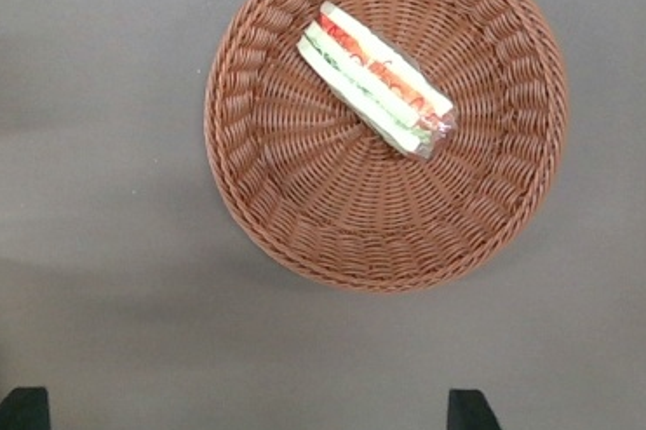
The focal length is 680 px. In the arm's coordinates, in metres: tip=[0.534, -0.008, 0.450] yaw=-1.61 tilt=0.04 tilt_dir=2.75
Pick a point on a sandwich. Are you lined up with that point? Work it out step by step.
Sandwich: pixel (376, 79)
Spot straight below the gripper: (293, 143)
Offset right in the image ≈ 0.064 m
Offset up in the image ≈ 0.060 m
Image right, in the arm's axes = (cos(yaw), sin(yaw)) = (cos(-1.61), sin(-1.61)) = (-0.039, -0.999)
Image up, in the arm's axes = (-sin(yaw), cos(yaw)) = (0.999, -0.039)
Move = offset right · image right + offset up · image up = 0.064 · (-0.039, -0.999) + 0.060 · (0.999, -0.039) = (0.057, -0.066) m
Target = tip + move = (0.534, -0.008) + (0.057, -0.066) = (0.591, -0.074) m
Length of the move = √(0.057² + (-0.066)²) = 0.087 m
Lined up (within 0.02 m)? 0.087 ≥ 0.02, so no
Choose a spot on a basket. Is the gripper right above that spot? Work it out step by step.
Basket: pixel (317, 192)
Spot straight below the gripper: (293, 143)
Offset right in the image ≈ 0.021 m
Offset up in the image ≈ -0.045 m
Image right, in the arm's axes = (cos(yaw), sin(yaw)) = (cos(-1.61), sin(-1.61)) = (-0.039, -0.999)
Image up, in the arm's axes = (-sin(yaw), cos(yaw)) = (0.999, -0.039)
Move = offset right · image right + offset up · image up = 0.021 · (-0.039, -0.999) + (-0.045) · (0.999, -0.039) = (-0.046, -0.019) m
Target = tip + move = (0.534, -0.008) + (-0.046, -0.019) = (0.488, -0.027) m
Length of the move = √((-0.046)² + (-0.019)²) = 0.050 m
Lined up (within 0.02 m)? 0.050 ≥ 0.02, so no
